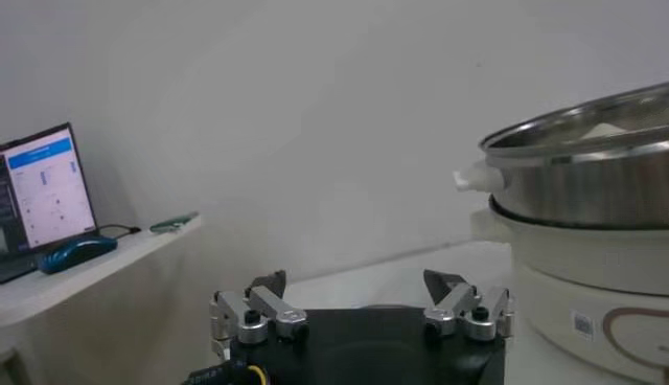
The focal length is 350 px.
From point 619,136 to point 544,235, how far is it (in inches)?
4.14

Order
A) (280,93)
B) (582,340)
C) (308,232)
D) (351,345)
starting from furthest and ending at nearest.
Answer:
(308,232)
(280,93)
(582,340)
(351,345)

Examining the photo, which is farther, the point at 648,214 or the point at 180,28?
the point at 180,28

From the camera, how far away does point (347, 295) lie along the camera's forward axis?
627 millimetres

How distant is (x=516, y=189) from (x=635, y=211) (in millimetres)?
96

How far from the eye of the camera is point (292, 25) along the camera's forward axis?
0.669m

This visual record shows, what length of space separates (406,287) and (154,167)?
61.1cm

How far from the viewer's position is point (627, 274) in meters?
0.266

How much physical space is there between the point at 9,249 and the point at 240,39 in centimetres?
70.0

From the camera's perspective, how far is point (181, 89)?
0.736 m

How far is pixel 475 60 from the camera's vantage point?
0.628 metres

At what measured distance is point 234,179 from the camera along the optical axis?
2.493 feet

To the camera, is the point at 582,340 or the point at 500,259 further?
the point at 500,259

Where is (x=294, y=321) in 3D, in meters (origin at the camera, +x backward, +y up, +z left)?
(-0.157, -0.056, 0.018)

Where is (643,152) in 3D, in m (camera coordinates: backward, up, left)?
(-0.235, 0.032, -0.213)

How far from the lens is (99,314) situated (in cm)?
90.0

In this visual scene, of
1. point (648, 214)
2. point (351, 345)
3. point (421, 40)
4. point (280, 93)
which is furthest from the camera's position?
point (280, 93)

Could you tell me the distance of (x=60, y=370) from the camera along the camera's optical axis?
0.962m

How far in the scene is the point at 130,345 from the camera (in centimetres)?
90.5

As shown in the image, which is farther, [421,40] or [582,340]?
[421,40]

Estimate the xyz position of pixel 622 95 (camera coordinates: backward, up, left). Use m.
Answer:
(-0.445, 0.133, -0.375)

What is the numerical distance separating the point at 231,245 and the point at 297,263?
0.524 ft

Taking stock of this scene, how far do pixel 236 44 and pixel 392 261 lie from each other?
0.544 metres
